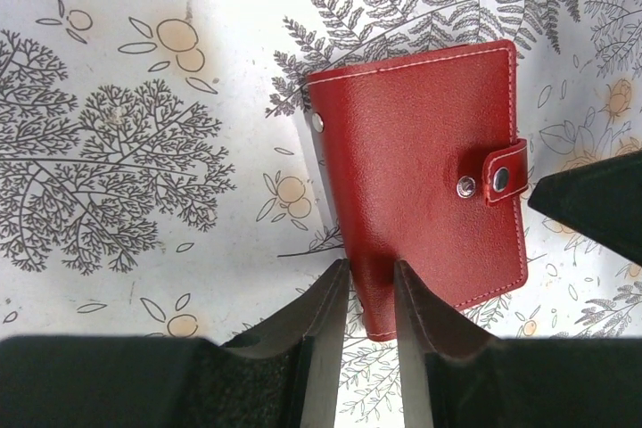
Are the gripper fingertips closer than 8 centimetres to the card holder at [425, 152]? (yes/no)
yes
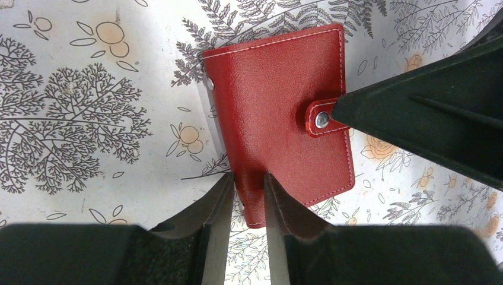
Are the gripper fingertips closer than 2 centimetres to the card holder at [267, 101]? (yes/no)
no
